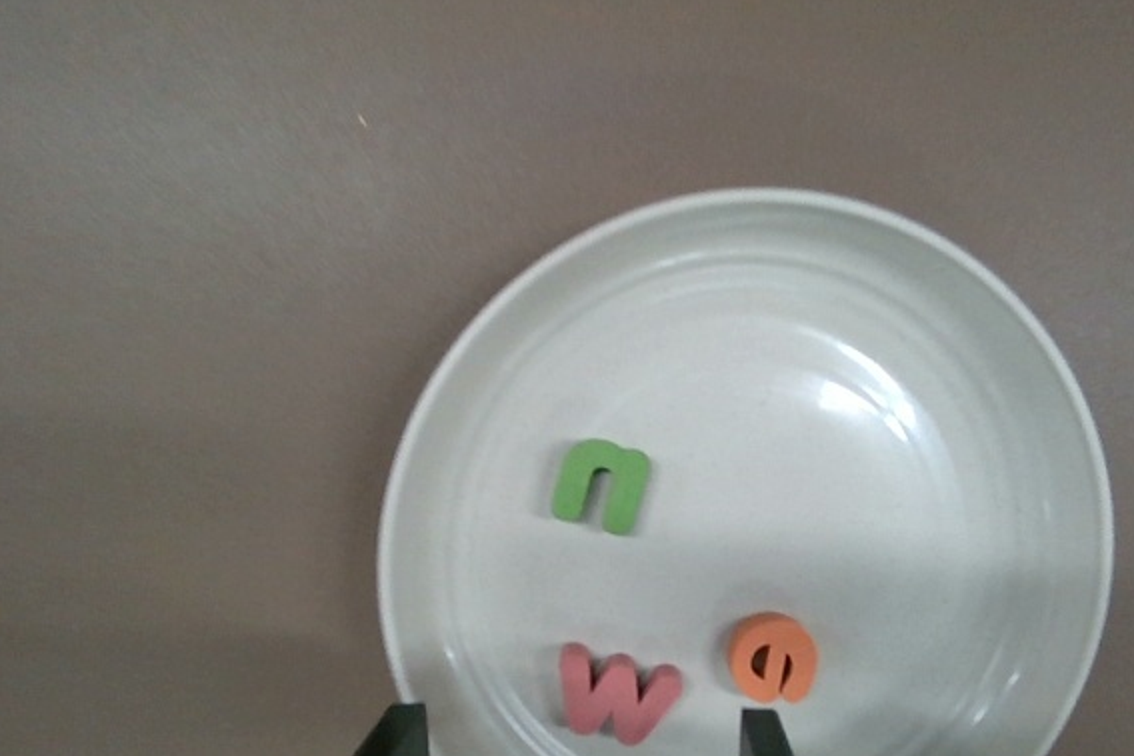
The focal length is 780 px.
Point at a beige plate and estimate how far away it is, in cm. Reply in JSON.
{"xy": [895, 479], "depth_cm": 22.6}
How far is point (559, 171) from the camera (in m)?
0.214
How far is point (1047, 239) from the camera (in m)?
0.228
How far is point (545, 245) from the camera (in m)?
0.216
